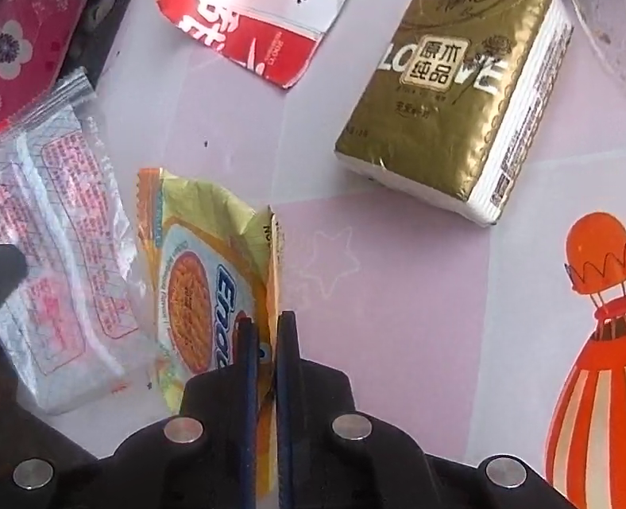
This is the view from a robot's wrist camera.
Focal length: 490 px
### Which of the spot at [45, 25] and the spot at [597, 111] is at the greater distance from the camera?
spot at [45, 25]

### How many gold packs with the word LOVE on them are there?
One

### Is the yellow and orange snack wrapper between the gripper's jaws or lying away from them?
The wrapper is between the gripper's jaws.

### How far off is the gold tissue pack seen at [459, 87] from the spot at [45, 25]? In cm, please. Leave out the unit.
215.5

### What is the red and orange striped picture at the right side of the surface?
A hot air balloon design

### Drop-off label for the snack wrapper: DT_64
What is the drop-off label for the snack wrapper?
DT_64

